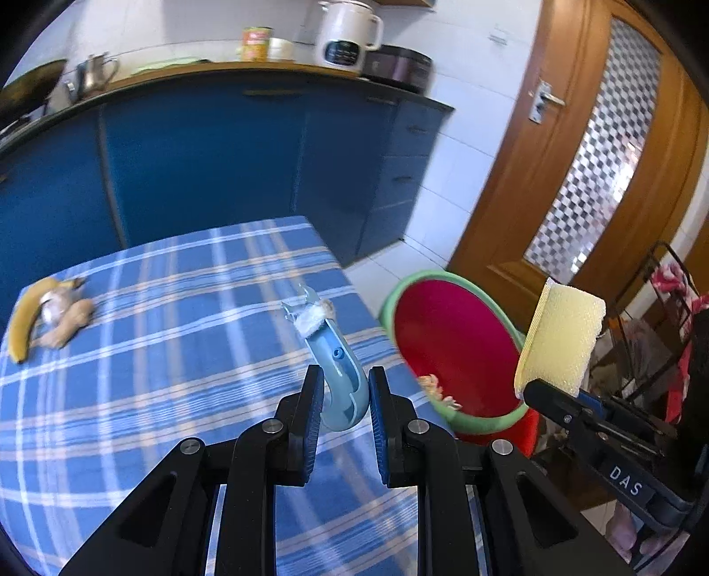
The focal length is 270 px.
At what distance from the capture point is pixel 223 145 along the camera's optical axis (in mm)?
462

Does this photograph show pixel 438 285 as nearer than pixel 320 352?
No

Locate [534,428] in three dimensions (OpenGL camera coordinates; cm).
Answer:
(26.8, -18.1, -29.6)

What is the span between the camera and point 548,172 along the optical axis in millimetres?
734

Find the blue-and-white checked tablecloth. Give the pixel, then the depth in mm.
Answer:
(155, 377), 201 mm

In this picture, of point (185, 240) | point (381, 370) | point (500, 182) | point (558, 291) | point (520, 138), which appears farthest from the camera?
point (500, 182)

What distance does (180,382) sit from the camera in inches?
8.12

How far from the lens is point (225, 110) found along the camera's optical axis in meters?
0.408

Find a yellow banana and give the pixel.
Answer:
(19, 328)

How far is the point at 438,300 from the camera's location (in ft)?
1.426

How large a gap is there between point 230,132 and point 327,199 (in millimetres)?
417

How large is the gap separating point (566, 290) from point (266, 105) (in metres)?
0.624

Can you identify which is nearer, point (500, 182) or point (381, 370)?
point (381, 370)

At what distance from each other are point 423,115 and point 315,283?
967 millimetres

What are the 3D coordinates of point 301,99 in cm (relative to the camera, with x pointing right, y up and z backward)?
(-11.2, 48.4, -51.2)

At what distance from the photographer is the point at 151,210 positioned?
0.428 meters

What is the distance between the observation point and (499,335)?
1.330 ft

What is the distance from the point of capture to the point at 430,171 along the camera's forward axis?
117.1cm

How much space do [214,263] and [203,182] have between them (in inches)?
11.96
